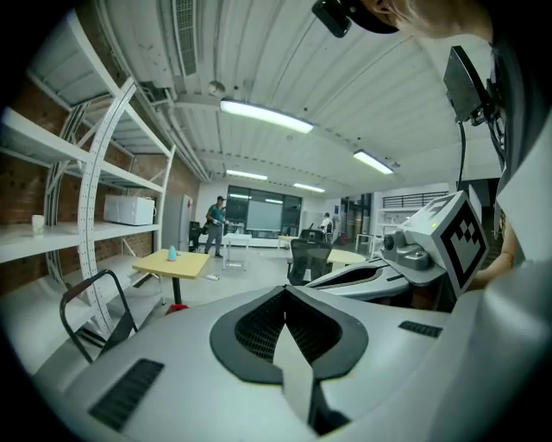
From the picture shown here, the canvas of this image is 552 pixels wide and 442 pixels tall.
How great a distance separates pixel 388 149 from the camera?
2076mm

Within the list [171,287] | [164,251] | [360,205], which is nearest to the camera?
[164,251]

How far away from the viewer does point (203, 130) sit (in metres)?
2.189

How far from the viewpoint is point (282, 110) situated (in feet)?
5.519

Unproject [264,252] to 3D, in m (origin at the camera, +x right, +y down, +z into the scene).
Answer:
(-0.610, 1.216, 4.930)

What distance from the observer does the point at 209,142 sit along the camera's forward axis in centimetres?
263.1

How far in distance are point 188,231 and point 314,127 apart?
3.173 meters

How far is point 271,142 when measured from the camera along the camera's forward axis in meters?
2.623

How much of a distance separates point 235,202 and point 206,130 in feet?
9.726

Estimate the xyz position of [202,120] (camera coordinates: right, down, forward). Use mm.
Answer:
(-1460, -1888, 1875)

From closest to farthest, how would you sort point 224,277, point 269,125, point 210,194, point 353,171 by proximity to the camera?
point 269,125
point 224,277
point 353,171
point 210,194

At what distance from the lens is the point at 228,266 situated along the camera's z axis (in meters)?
3.050

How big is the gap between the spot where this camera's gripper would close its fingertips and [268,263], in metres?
3.751

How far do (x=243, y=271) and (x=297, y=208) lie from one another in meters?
3.400

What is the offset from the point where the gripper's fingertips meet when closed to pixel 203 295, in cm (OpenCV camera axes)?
(-116.9, 108.7, 155.9)

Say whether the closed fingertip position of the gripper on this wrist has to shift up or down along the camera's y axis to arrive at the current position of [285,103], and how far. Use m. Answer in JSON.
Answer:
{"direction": "up", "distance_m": 1.787}

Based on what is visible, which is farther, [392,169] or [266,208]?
[266,208]

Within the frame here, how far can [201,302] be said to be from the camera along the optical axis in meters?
1.499

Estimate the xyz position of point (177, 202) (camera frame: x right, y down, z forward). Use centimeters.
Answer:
(-185.4, -33.5, 198.9)

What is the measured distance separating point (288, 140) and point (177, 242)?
2.930 m

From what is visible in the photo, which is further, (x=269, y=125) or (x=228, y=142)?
(x=228, y=142)

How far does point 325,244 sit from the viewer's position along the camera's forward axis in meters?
1.540

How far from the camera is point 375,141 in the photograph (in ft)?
6.423

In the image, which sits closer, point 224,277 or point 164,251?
point 164,251

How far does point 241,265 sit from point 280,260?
136.6cm

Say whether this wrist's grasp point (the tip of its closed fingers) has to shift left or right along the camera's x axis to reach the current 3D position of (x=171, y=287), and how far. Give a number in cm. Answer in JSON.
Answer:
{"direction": "left", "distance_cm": 177.0}

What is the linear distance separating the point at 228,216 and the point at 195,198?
144.0 cm
